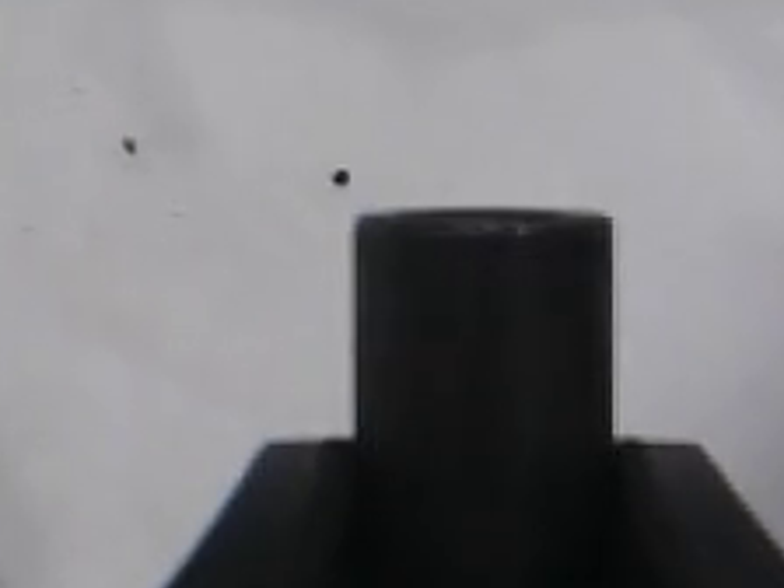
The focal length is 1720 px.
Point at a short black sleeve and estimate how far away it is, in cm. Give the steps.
Location: (488, 470)
Opposite edges: (351, 484), (617, 484)
Size in pixels = 617 − 351 = 266 px
Real size ≈ 1.7 cm
Depth = focal length × real size ÷ size in pixels = 1720 × 1.7 ÷ 266 = 11.0 cm
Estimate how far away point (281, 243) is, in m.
0.295
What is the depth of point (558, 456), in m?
0.107
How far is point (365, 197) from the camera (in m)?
0.309
